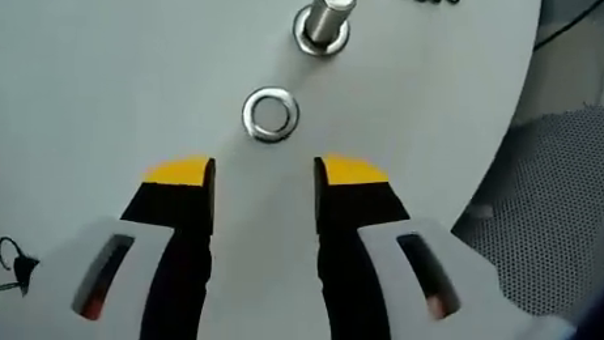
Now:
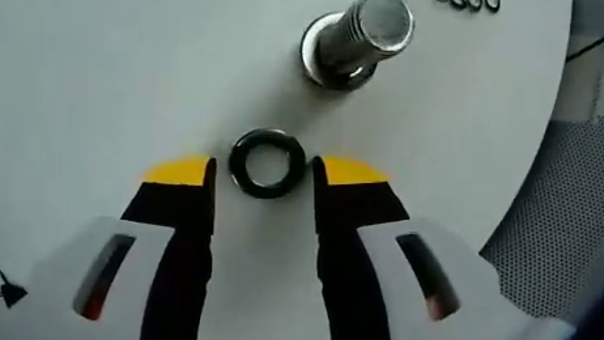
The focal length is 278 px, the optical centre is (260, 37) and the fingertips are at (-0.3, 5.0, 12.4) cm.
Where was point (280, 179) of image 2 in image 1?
[282, 127]
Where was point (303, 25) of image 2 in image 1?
[294, 14]
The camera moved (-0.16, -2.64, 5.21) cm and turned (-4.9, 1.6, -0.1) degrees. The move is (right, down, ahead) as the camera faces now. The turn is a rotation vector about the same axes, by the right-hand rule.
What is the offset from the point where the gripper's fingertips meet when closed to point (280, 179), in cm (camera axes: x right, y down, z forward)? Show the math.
Match in image 1: (282, 127)
Lens distortion: too large to triangulate
Depth by eye ≈ 12.4 cm
Right of the camera ≈ 1.0 cm
Down from the camera ≈ 7.0 cm
From the fingertips = (right, down, depth) - fingertips = (1.0, 7.0, 12.4) - (-0.3, 5.0, 12.4) = (1.3, 2.0, 0.0) cm
Would the fingertips close on that exact spot? no
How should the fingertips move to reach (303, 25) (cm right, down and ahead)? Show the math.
Match in image 1: (294, 14)
Lens distortion: small
Without the rotation = (294, 14) rotated by (4.9, -1.6, 0.1) degrees = (287, -10)
Parallax in y = -10 - 25 = -35 px
Pixels from centre = -10 - 37 = -47 px
Depth = (focal length * move down - pixels from centre * move ahead) / parallax = (278 * (-2.64) - (-47) * 5.21) / (-35) = (-733.92 - (-244.87)) / (-35) = -489.05 / (-35) = 14.0 cm
Right of the camera = (x - centre x) * depth / focal length = (303 - 260) * 14.0 / 278 = 2.2 cm
Down from the camera = (y - centre y) * depth / focal length = (25 - 37) * 14.0 / 278 = -0.6 cm
From the fingertips = (right, down, depth) - fingertips = (2.2, -0.6, 14.0) - (-0.3, 5.0, 12.4) = (2.5, -5.6, 1.6) cm
Would the fingertips close on that exact spot? no
